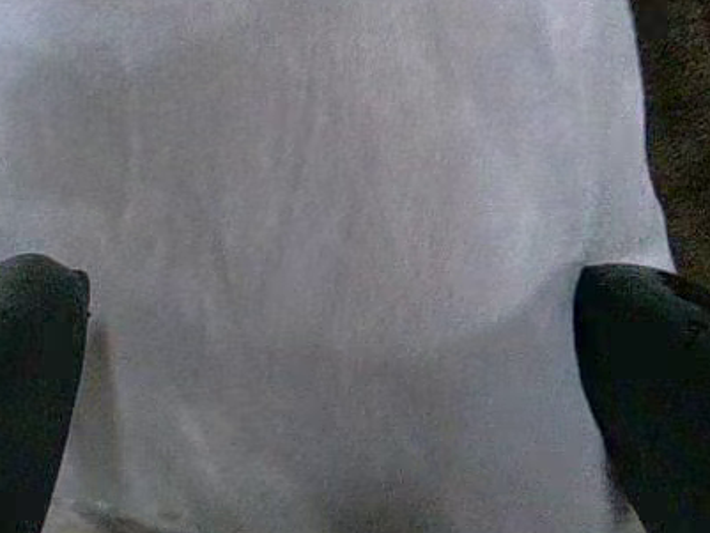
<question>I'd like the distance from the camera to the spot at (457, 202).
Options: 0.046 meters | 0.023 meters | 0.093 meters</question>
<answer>0.093 meters</answer>
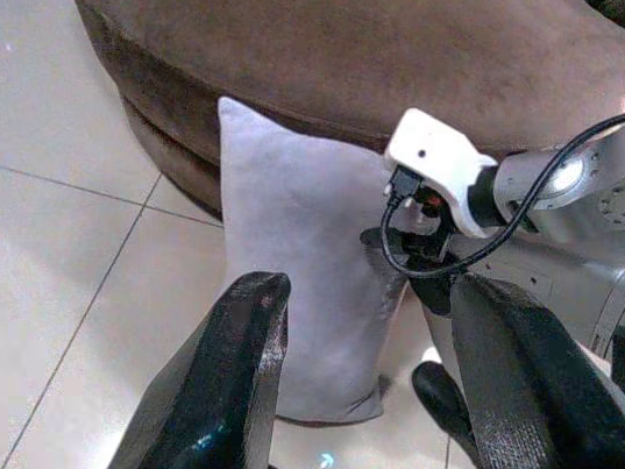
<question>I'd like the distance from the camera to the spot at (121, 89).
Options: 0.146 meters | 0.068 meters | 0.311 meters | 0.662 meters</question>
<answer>0.662 meters</answer>
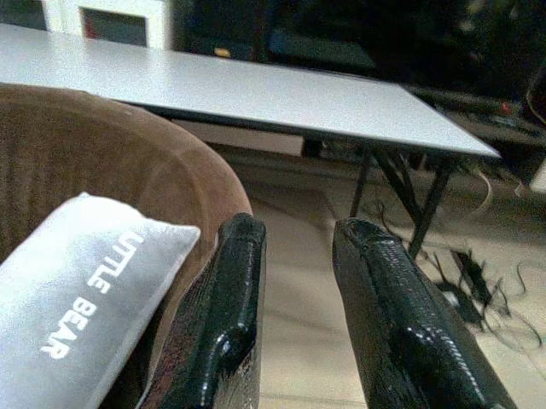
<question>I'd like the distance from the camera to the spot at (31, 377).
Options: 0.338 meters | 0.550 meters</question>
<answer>0.338 meters</answer>
